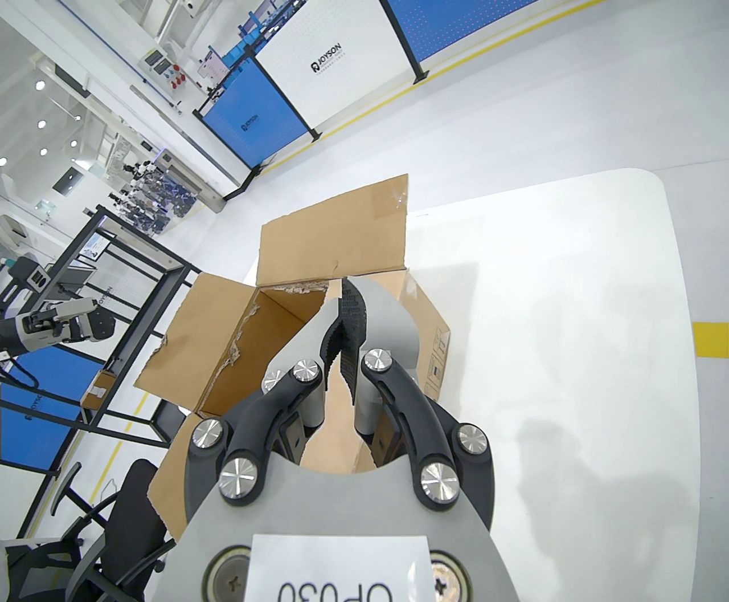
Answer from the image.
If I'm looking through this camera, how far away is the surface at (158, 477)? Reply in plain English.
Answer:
That's 36.4 cm.
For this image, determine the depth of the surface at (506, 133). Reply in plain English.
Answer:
The camera is 139.3 cm from the surface at (506, 133).
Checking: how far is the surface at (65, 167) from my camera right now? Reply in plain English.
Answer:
It's 416.5 cm away.
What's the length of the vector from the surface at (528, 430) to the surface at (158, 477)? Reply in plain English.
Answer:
Roughly 46.9 cm.
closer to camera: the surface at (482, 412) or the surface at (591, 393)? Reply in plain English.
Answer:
That would be the surface at (591, 393).
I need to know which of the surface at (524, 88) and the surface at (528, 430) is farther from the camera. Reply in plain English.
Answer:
I think the surface at (524, 88).
